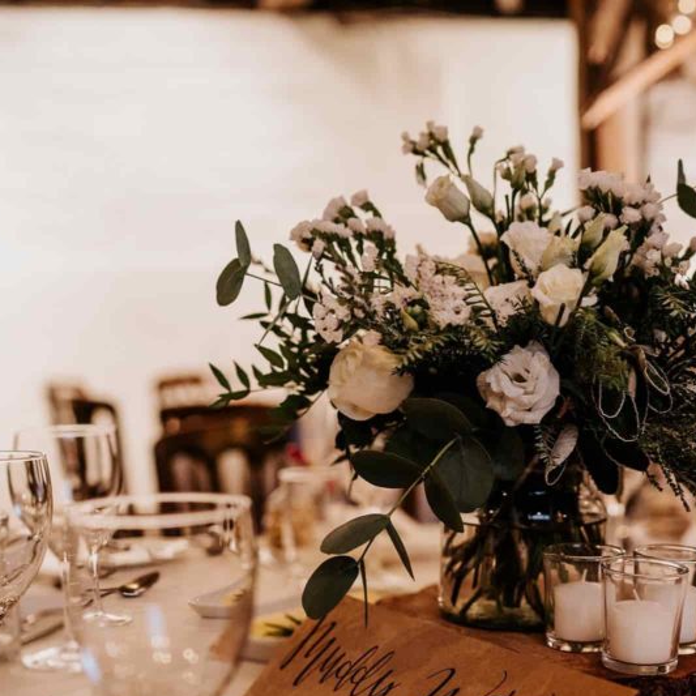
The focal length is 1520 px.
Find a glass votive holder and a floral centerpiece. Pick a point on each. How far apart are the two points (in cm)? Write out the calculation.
Glass votive holder: pixel (641, 614), depth ≈ 85.1 cm
Floral centerpiece: pixel (528, 370), depth ≈ 86.1 cm
Gap in the image plane ≈ 15.1 cm
Depth gap = 86.1 - 85.1 = 1.0 cm
Distance = sqrt(gap in the image plane^2 + depth gap^2) = sqrt(15.1^2 + 1.0^2) = 15.1 cm
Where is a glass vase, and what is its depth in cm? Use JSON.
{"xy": [515, 550], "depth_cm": 95.0}
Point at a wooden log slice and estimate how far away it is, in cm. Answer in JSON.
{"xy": [656, 692], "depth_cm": 85.3}
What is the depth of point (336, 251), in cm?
93.8
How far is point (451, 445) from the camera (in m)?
0.871
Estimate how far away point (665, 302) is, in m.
0.900
